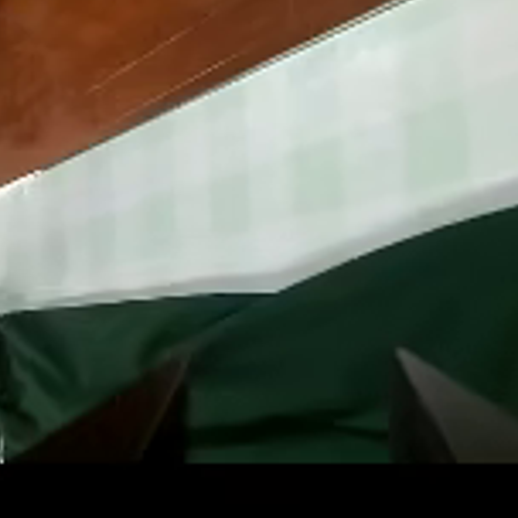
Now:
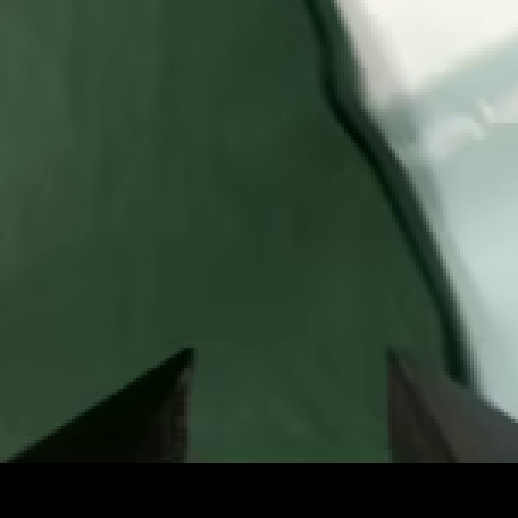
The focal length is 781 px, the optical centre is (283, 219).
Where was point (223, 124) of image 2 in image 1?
out of view
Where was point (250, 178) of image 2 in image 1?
out of view
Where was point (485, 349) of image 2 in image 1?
out of view
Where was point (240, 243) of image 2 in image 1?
out of view
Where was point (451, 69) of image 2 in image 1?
out of view
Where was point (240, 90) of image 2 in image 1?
out of view
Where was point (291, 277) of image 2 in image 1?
out of view
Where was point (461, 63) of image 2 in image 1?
out of view
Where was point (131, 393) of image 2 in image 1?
on the gripper
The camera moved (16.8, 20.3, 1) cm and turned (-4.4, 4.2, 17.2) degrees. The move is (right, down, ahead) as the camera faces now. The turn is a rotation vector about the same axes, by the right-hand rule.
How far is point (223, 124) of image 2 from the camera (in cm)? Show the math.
In image 1: out of view, so can't triangulate
Estimated depth ≈ 30.8 cm
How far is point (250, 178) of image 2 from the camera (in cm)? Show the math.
In image 1: out of view, so can't triangulate
Estimated depth ≈ 30.6 cm
